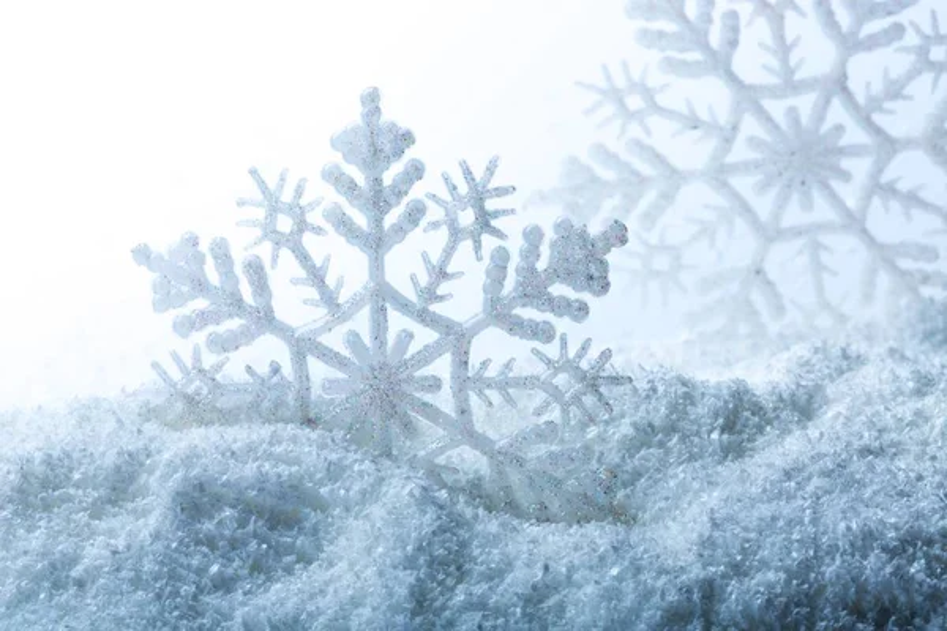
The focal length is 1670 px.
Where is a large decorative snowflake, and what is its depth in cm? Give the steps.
Pixel: (381, 355)
Endpoints: (139, 246), (627, 379)
Size in the image = sqrt((627 - 139)^2 + (379 - 246)^2) = 506 px
Actual size ≈ 9.0 cm
Depth = focal length * actual size / size in the image = 1670 * 9.0 / 506 = 29.7 cm
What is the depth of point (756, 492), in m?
0.275
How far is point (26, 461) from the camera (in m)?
0.281
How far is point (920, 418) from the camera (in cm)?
30.2
